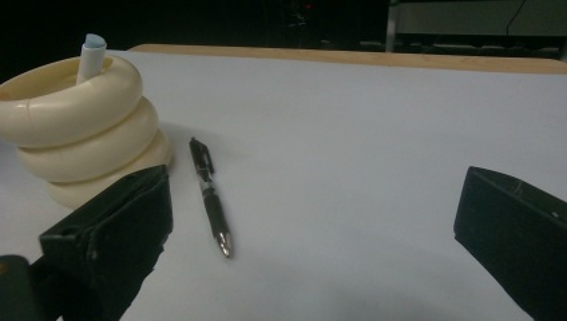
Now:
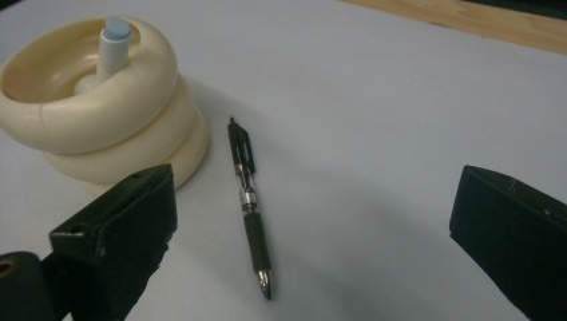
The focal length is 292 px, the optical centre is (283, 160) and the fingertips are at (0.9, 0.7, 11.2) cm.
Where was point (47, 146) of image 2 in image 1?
[29, 137]
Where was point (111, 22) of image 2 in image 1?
[91, 36]
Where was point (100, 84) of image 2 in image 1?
[80, 84]
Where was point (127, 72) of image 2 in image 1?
[102, 77]
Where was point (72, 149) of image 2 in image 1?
[52, 140]
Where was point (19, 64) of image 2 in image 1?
[8, 92]
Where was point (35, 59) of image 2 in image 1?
[24, 89]
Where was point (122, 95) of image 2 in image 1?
[98, 93]
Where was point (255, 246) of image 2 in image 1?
[214, 216]
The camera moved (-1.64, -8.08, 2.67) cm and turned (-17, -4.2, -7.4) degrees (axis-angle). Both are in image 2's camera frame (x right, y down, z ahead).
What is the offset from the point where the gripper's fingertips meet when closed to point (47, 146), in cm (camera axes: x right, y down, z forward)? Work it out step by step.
Same point in image 1: (29, 137)
Lens distortion: small
Without the rotation = (29, 137) rotated by (17, 4.2, 7.4) degrees = (56, 16)
Disparity in y = 16 - 146 = -130 px
Pixels from centre = 16 - 160 = -144 px
Depth = (focal length × move down - pixels from centre × move ahead) / disparity = (292 × (-8.08) - (-144) × 2.67) / (-130) = (-2359.36 - (-384.48)) / (-130) = -1974.88 / (-130) = 15.2 cm
Right of the camera = (x - centre x) × depth / focal length = (47 - 283) × 15.2 / 292 = -12.3 cm
Down from the camera = (y - centre y) × depth / focal length = (146 - 160) × 15.2 / 292 = -0.7 cm
From the fingertips = (right, down, depth) - fingertips = (-12.3, -0.7, 15.2) - (0.9, 0.7, 11.2) = (-13.2, -1.4, 4.0) cm
Between the fingers? no
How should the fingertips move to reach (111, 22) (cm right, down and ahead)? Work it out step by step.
Same point in image 1: (91, 36)
Lens distortion: small
Without the rotation = (91, 36) rotated by (17, 4.2, 7.4) degrees = (110, -104)
Disparity in y = -104 - 22 = -126 px
Pixels from centre = -104 - 160 = -264 px
Depth = (focal length × move down - pixels from centre × move ahead) / disparity = (292 × (-8.08) - (-264) × 2.67) / (-126) = (-2359.36 - (-704.88)) / (-126) = -1654.48 / (-126) = 13.1 cm
Right of the camera = (x - centre x) × depth / focal length = (111 - 283) × 13.1 / 292 = -7.7 cm
Down from the camera = (y - centre y) × depth / focal length = (22 - 160) × 13.1 / 292 = -6.2 cm
From the fingertips = (right, down, depth) - fingertips = (-7.7, -6.2, 13.1) - (0.9, 0.7, 11.2) = (-8.6, -6.9, 1.9) cm
Between the fingers? no
